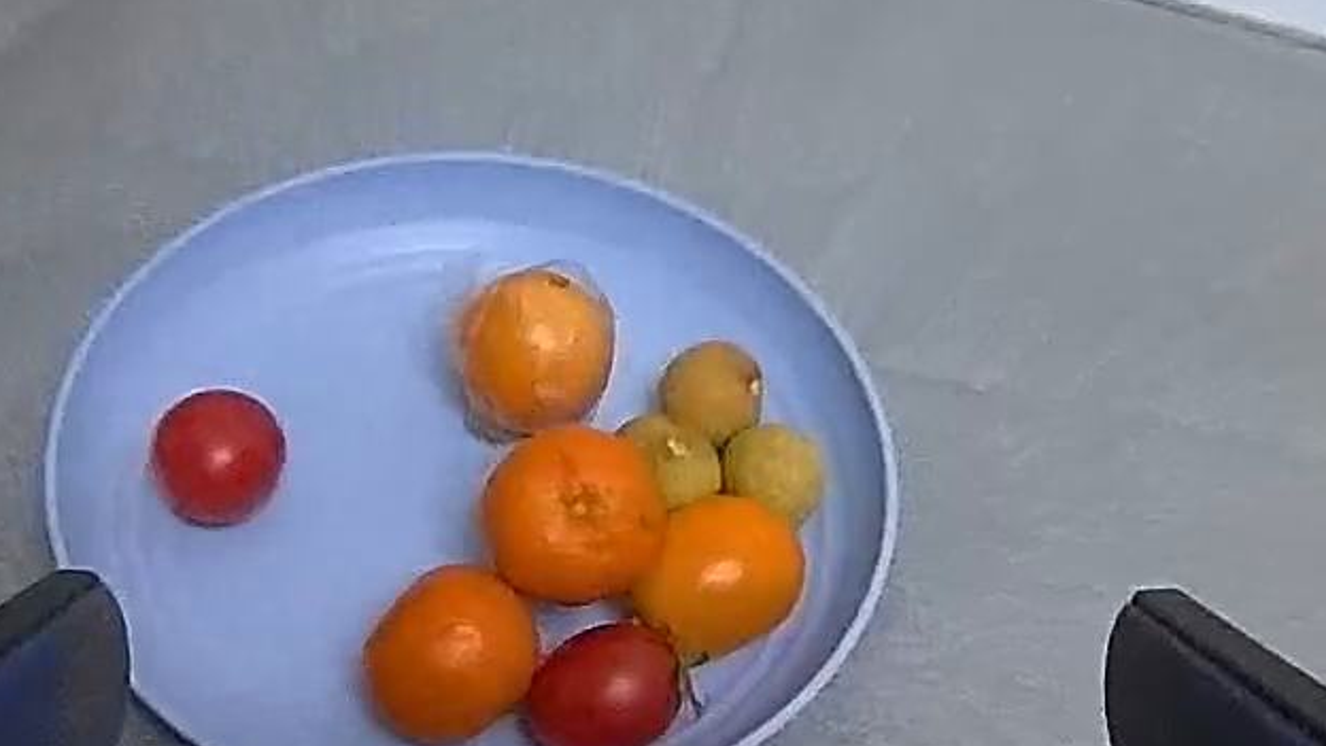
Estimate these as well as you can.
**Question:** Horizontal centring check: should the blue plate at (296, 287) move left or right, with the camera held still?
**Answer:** right

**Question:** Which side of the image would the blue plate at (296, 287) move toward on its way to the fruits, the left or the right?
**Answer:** right

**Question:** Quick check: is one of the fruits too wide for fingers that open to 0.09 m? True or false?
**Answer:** false

